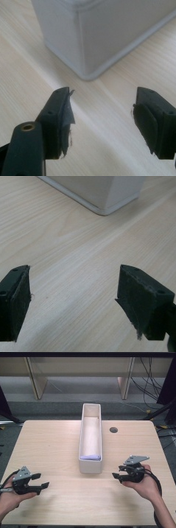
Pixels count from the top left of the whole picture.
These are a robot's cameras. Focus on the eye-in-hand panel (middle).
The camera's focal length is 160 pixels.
What's the range from the camera to the box seen at (105, 192)? (Unit: cm)

22.6 centimetres.

Which is closer: the surface at (63, 295), the surface at (165, 294)?

The surface at (165, 294).

How far away does the surface at (17, 201) sit from the point where this was shot? (Unit: cm)

23.8 centimetres.

For this image, determine the depth of the surface at (40, 242). (Unit: cm)

19.6 centimetres.

The surface at (66, 253) or the surface at (93, 194): which one is farther away from the camera?

The surface at (93, 194).

How far from the box seen at (105, 192) is the surface at (165, 294)? (Unit: cm)

18.7 centimetres.

